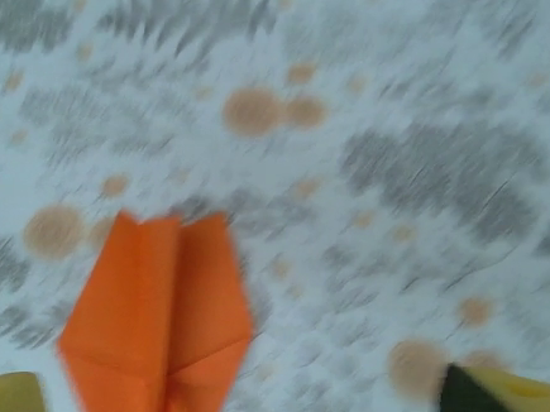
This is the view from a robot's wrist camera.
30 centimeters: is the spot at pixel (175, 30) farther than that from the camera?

yes

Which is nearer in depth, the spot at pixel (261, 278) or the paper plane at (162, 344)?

the paper plane at (162, 344)

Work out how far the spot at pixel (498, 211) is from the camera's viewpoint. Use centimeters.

36.5 centimeters

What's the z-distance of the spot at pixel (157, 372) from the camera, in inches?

11.0 inches

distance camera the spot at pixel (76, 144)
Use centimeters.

37.0 centimeters

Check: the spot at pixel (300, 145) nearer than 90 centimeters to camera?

yes

